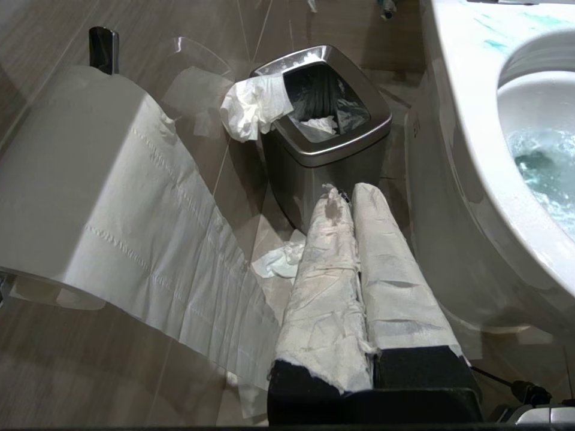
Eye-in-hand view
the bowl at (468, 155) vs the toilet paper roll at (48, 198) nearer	toilet paper roll
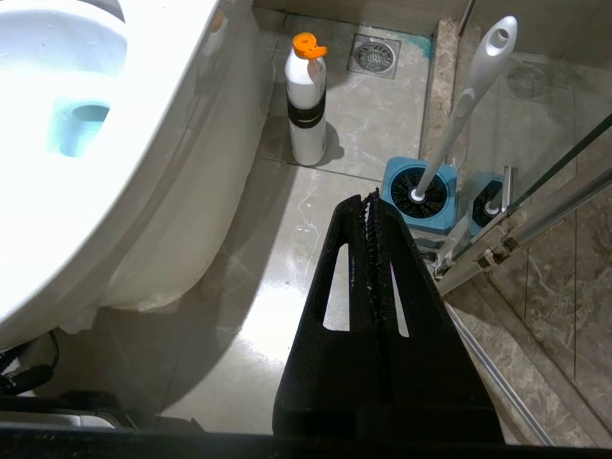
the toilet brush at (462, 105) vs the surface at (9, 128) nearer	toilet brush at (462, 105)
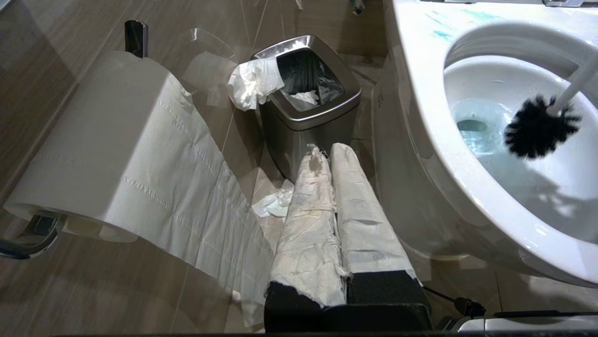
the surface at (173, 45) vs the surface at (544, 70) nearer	surface at (173, 45)
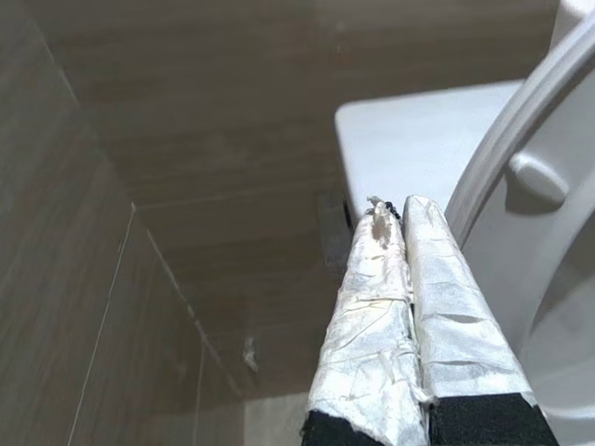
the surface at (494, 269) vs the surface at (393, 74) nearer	surface at (494, 269)
